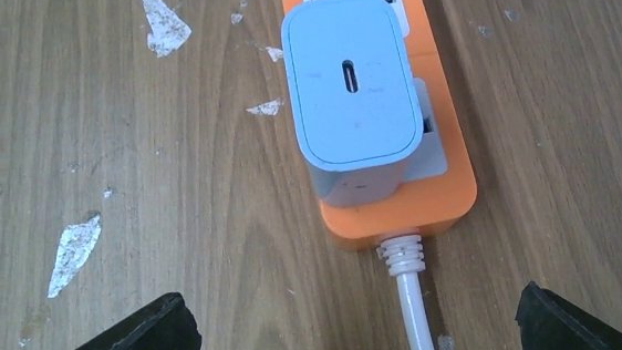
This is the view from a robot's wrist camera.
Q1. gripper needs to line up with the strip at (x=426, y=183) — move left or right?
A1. Right

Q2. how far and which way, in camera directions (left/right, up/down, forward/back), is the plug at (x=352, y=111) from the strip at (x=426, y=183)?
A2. Left by 2.2 centimeters, up by 1.7 centimeters and back by 3.9 centimeters

